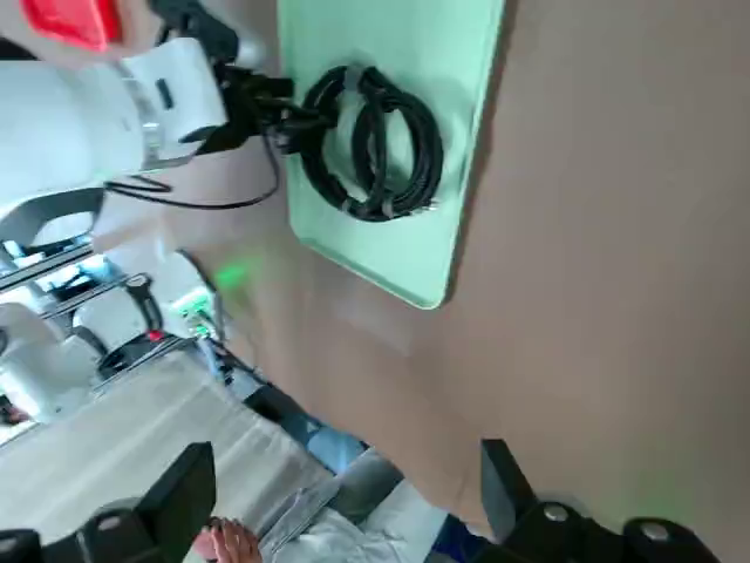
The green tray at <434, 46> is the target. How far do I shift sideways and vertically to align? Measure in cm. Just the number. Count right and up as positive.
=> 6.2, 24.5
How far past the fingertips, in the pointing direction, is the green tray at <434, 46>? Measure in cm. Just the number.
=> 30.0
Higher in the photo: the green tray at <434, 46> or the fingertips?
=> the green tray at <434, 46>
